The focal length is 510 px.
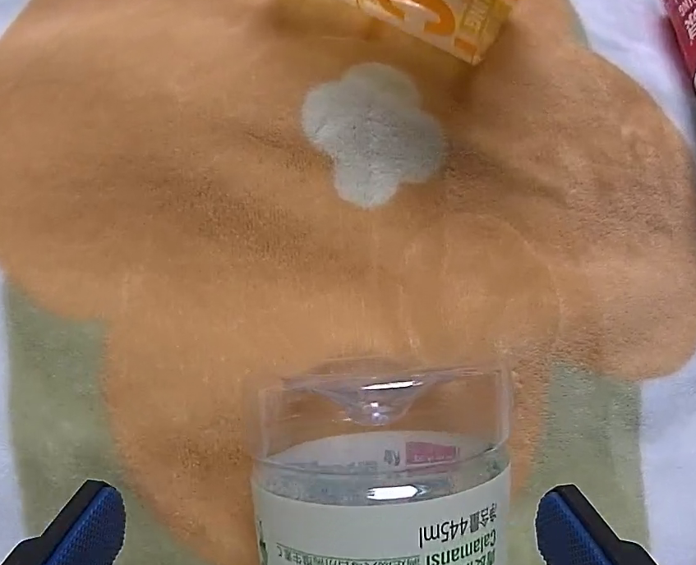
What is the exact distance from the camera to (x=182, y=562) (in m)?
0.123

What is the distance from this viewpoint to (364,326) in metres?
0.141

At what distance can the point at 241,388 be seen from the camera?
13.4cm

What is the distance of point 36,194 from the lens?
0.136 m

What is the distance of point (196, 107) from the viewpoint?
0.146 metres

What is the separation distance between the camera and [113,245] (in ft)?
0.448

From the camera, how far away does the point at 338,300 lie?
0.141 metres

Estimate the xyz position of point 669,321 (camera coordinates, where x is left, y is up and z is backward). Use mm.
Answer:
(-114, -10, -155)

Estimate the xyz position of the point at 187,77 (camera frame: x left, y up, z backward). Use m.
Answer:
(0.050, 0.067, -0.148)

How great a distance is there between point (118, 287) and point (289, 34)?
98 mm

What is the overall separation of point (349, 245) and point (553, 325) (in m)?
0.067

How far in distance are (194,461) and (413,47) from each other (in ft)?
0.482

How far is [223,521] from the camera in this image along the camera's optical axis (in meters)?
0.127

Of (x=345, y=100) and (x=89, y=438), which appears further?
(x=345, y=100)

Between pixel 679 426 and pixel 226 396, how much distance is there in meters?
0.155

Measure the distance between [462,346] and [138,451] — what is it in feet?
0.318

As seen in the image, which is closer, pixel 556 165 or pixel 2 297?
pixel 2 297

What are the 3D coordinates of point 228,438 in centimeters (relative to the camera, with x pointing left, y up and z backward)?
(3.3, -4.2, -13.2)

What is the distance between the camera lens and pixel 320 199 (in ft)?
0.478

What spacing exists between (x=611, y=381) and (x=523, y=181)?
0.070 m
